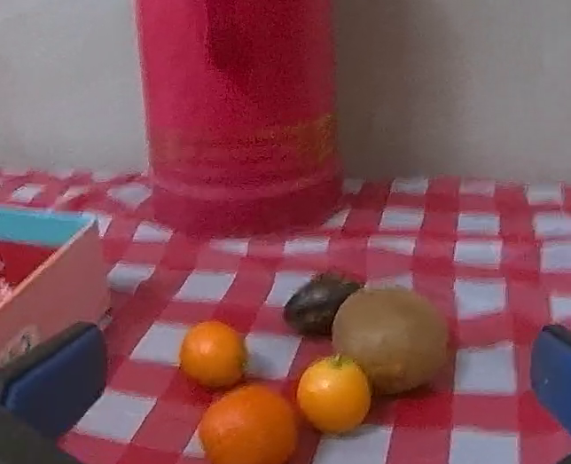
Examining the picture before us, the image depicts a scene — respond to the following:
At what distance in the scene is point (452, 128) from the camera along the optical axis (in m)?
0.547

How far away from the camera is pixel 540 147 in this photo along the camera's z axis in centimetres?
53.4

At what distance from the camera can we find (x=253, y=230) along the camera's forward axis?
460mm

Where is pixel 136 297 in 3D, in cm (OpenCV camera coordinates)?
(-9.2, 4.1, 40.1)

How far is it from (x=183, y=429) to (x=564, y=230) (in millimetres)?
301

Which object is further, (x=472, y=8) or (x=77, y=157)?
(x=77, y=157)

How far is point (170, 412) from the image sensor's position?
30.2 centimetres

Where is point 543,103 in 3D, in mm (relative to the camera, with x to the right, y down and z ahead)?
(216, -106, 519)

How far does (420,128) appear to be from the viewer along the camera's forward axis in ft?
1.817

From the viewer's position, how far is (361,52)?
542mm

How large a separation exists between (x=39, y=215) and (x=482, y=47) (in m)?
0.368

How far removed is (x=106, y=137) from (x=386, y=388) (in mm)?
440

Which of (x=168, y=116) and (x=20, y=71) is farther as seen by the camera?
(x=20, y=71)

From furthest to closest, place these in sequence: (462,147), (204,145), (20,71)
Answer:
1. (20,71)
2. (462,147)
3. (204,145)

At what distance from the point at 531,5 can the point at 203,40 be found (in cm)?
27.3

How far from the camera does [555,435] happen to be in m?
0.264

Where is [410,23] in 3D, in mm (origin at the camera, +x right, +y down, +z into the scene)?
(103, -172, 522)

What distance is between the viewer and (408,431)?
278 mm

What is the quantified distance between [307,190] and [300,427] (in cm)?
21.4

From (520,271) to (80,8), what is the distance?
0.463 metres

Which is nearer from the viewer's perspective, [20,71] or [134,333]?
[134,333]

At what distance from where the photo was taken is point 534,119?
52.5 cm

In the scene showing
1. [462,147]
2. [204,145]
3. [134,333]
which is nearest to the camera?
[134,333]
